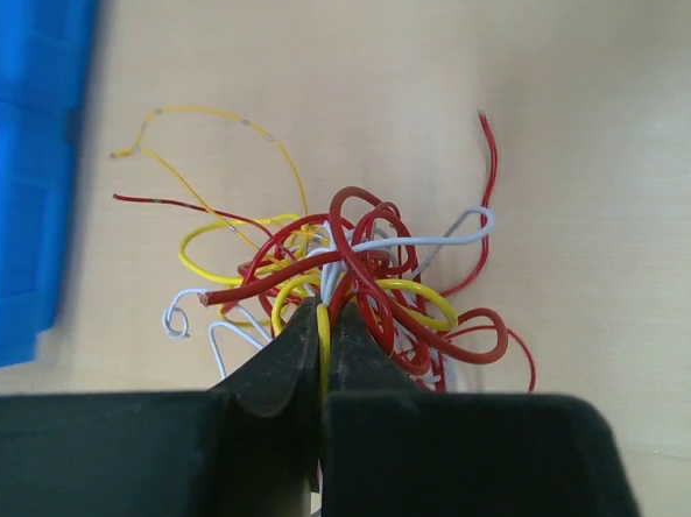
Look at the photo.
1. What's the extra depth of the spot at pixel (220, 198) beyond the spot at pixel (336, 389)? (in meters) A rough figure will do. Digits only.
0.20
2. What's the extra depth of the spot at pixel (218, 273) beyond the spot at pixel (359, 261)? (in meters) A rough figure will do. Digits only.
0.15
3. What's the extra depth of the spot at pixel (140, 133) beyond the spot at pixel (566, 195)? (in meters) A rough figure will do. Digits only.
0.09
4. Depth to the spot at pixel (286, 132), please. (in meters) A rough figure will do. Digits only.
0.27
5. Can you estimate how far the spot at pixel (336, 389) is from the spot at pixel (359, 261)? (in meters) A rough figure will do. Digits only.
0.06
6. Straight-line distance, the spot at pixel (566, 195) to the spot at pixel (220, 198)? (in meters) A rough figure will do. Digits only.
0.19
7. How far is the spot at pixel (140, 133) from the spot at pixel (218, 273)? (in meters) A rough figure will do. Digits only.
0.11
